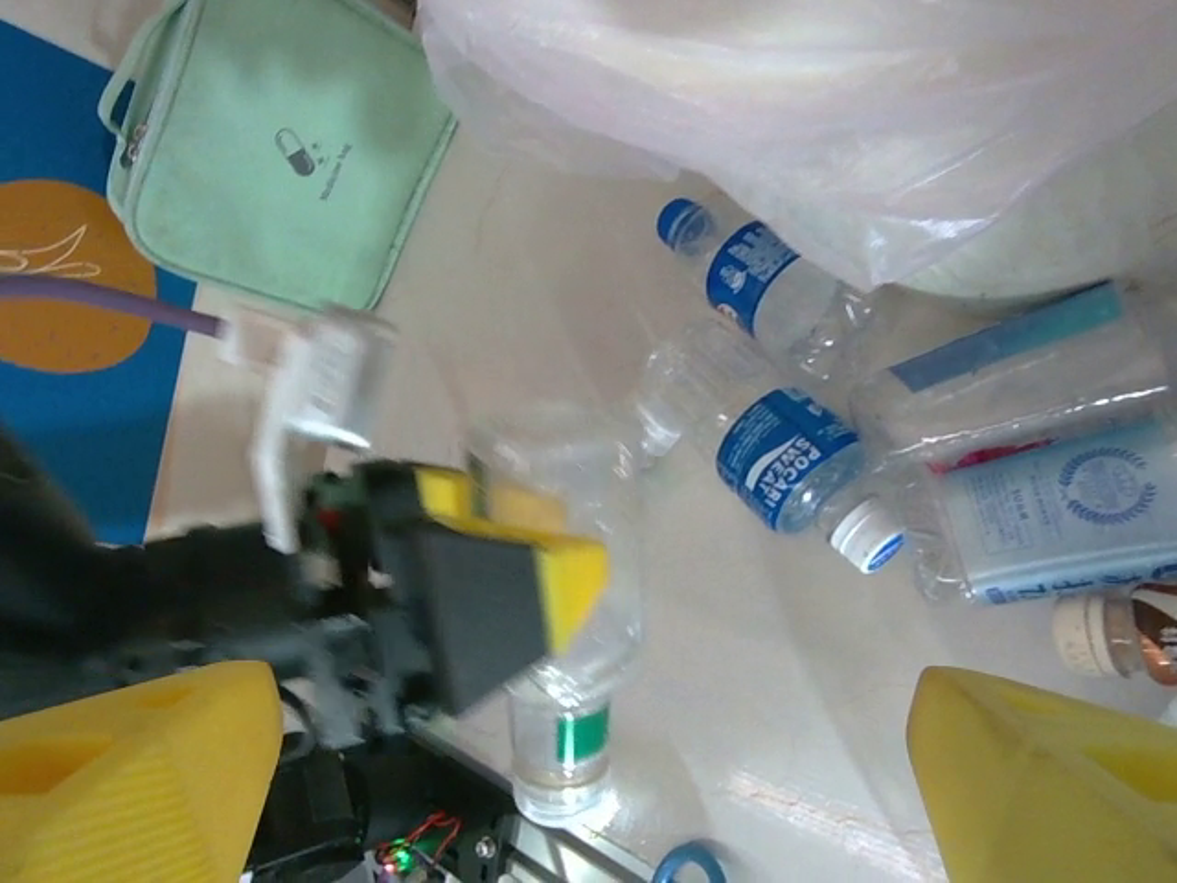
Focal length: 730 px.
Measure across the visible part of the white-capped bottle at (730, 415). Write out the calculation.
True size ≈ 14.3 cm
Opposite edges: (648, 366), (880, 504)
Size in the image = √((880 − 648)² + (504 − 366)²) = 270 px
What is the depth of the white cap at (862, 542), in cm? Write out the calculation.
True size ≈ 2.8 cm
Opposite edges: (847, 558), (891, 514)
Size in the image = √((891 − 847)² + (558 − 514)²) = 62 px
Depth = focal length × true size ÷ size in the image = 730 × 2.8 ÷ 62 = 33.0 cm
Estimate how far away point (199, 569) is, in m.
0.220
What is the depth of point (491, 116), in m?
0.233
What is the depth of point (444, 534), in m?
0.206
